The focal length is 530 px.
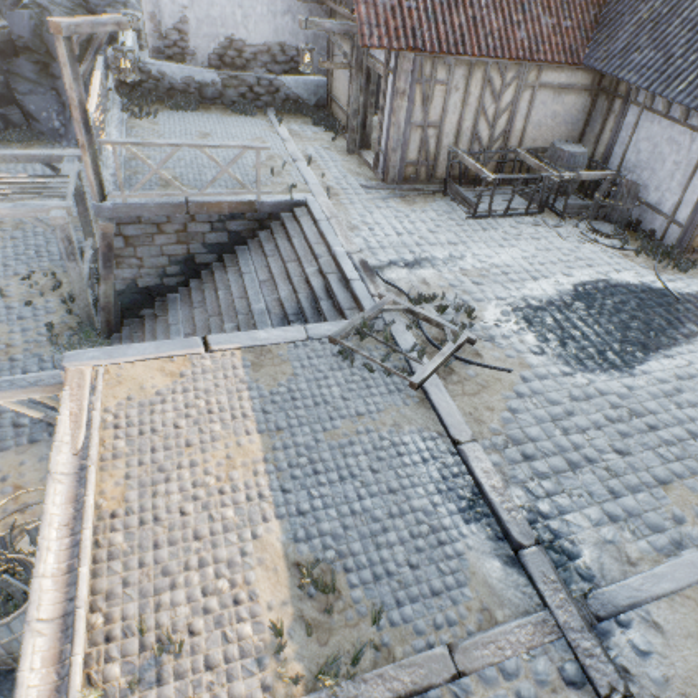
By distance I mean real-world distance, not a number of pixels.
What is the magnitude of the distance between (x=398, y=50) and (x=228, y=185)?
450 cm

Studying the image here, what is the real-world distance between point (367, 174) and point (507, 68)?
3.96 m

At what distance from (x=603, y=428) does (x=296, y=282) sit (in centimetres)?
579

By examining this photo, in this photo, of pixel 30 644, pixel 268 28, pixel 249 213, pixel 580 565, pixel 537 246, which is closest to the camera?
pixel 30 644

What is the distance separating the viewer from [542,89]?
38.9 ft

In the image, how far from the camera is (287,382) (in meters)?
7.05

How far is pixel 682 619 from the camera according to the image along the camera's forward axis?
480 centimetres

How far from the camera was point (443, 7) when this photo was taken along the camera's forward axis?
35.1 ft

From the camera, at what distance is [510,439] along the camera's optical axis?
6.45 meters

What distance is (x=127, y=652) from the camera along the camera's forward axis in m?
4.50

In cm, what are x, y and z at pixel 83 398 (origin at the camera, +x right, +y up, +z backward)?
(-306, -57, -657)

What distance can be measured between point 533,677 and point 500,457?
7.73ft

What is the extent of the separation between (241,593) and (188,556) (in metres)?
0.63

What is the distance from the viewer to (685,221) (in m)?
10.4

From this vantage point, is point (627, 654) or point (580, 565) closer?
point (627, 654)

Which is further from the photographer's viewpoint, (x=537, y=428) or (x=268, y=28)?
(x=268, y=28)

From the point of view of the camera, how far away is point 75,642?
4.44 m

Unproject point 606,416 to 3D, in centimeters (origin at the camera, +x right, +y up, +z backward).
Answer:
(352, -92, -687)

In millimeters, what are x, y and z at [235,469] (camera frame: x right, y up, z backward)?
(-1197, -1300, -5929)

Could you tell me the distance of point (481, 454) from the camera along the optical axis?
6.16 m

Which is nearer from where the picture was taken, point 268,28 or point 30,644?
point 30,644

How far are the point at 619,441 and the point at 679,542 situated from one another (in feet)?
4.65

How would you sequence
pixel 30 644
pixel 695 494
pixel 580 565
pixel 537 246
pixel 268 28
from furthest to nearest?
pixel 268 28
pixel 537 246
pixel 695 494
pixel 580 565
pixel 30 644
